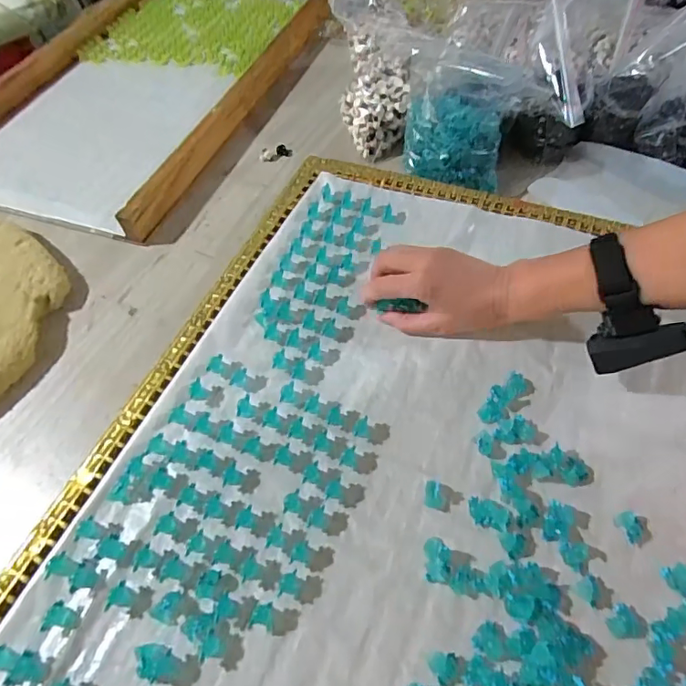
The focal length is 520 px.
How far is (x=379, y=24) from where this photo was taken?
22.74 inches

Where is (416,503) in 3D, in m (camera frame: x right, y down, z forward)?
(0.058, 0.120, 0.407)

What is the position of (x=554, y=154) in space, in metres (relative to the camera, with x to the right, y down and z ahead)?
(0.264, -0.236, 0.597)

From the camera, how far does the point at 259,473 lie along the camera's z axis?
43.0 centimetres

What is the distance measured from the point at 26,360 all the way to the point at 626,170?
0.683 meters

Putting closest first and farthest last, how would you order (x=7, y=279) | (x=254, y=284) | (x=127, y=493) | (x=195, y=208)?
(x=127, y=493) < (x=254, y=284) < (x=7, y=279) < (x=195, y=208)

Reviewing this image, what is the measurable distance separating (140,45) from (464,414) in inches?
31.13

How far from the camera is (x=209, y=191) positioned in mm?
667

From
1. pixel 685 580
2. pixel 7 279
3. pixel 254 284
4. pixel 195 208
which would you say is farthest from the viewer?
pixel 195 208

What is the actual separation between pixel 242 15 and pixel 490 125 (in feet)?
1.624

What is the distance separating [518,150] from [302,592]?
1.710 ft

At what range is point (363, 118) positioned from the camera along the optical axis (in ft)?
2.053

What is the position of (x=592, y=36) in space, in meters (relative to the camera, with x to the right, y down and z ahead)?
(0.338, -0.416, 0.626)

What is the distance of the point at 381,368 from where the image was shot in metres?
0.459

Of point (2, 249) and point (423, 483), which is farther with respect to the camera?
point (2, 249)

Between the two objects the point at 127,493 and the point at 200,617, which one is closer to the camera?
the point at 200,617

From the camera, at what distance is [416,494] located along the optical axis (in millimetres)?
410

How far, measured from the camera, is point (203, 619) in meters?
0.379

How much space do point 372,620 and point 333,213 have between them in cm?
36.6

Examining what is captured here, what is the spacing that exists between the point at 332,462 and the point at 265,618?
0.111 m

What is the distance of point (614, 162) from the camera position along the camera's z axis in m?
0.566

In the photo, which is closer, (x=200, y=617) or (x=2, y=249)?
(x=200, y=617)

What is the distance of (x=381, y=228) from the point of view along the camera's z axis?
1.726 ft
